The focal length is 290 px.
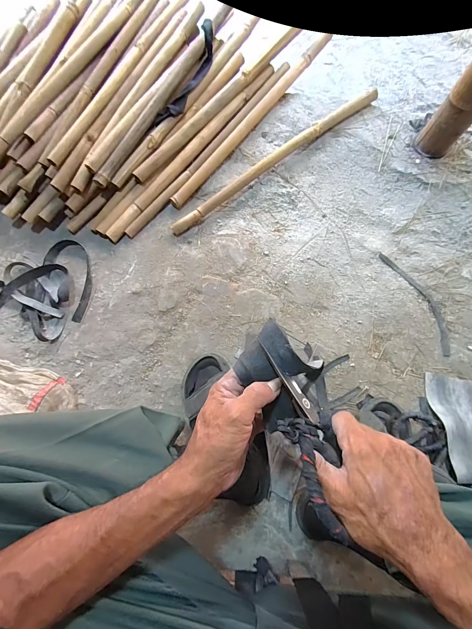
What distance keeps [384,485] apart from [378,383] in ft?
1.40

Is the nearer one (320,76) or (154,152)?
(154,152)

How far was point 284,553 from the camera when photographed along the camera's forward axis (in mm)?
561

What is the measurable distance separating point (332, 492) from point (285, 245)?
1.906 ft

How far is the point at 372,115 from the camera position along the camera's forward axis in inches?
31.61

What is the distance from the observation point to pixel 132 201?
76.5 cm

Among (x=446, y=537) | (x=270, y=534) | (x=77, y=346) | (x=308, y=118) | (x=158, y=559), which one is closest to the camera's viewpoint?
(x=446, y=537)

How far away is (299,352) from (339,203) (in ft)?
1.34

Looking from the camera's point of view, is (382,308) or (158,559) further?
(382,308)

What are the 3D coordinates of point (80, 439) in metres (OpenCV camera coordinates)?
(-0.193, 0.156, 0.365)

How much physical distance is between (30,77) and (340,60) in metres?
1.24

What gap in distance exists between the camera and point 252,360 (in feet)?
1.06

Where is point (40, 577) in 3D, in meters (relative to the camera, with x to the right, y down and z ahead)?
(-0.158, 0.212, 0.237)

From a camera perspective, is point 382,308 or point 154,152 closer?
point 382,308

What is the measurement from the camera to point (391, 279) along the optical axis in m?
0.69

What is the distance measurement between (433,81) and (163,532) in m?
1.75

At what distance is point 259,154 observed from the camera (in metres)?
0.82

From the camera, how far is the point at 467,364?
638 mm

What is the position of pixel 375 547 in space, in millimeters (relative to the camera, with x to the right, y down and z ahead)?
(112, 188, 236)

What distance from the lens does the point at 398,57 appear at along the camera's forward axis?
1.30 meters

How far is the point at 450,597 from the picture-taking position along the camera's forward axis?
20.7cm

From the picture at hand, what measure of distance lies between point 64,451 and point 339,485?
303 millimetres

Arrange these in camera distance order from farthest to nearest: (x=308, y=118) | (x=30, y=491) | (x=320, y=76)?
(x=320, y=76), (x=308, y=118), (x=30, y=491)
